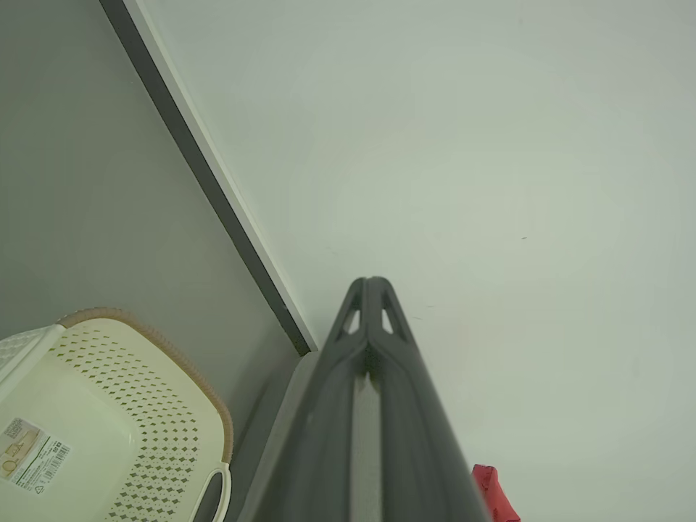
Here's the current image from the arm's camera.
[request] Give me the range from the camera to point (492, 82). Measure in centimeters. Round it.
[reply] The depth is 53 cm.
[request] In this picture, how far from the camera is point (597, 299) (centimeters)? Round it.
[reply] Around 65 cm.
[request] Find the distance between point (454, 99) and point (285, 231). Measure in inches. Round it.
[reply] About 15 in.
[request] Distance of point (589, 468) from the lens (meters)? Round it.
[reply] Somewhere near 0.90 m.
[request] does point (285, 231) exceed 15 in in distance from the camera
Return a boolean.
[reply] True
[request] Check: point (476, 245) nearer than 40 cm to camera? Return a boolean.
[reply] False
